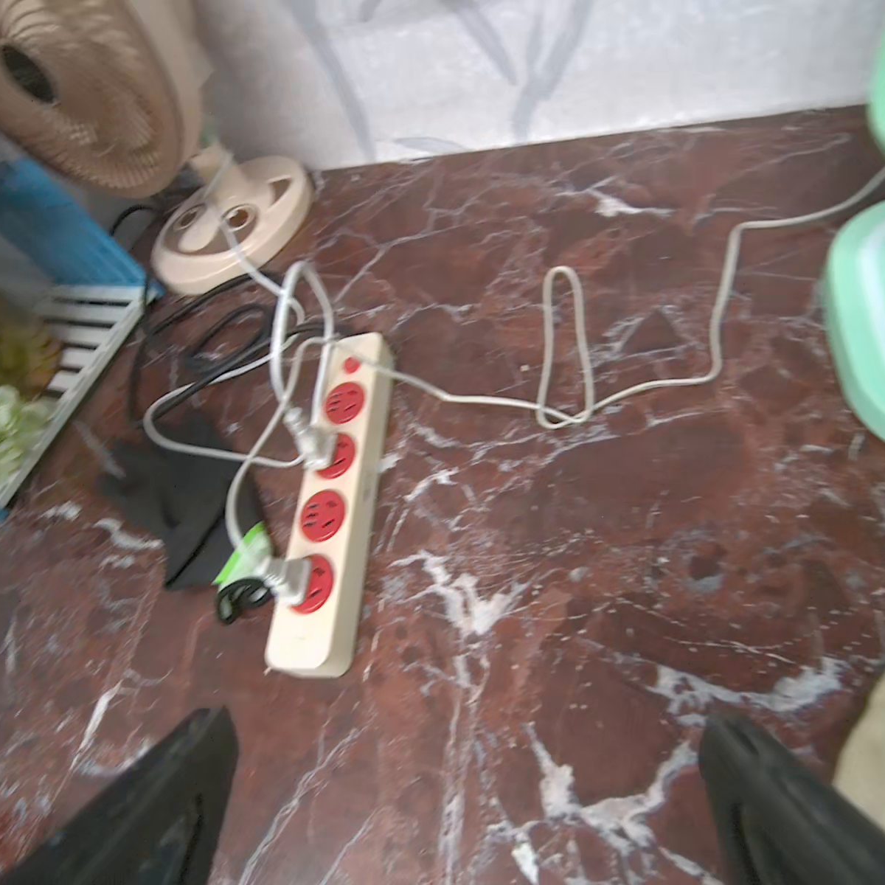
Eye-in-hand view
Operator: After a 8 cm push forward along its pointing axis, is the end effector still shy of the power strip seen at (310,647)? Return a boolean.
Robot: true
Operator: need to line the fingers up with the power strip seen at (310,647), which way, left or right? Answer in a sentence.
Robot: For alignment with the power strip seen at (310,647), the direction of travel is left.
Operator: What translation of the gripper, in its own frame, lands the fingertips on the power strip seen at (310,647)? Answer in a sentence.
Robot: In the end effector's own frame, reaching the power strip seen at (310,647) takes a move of 9.5 cm left, 15.1 cm down and 15.9 cm forward.
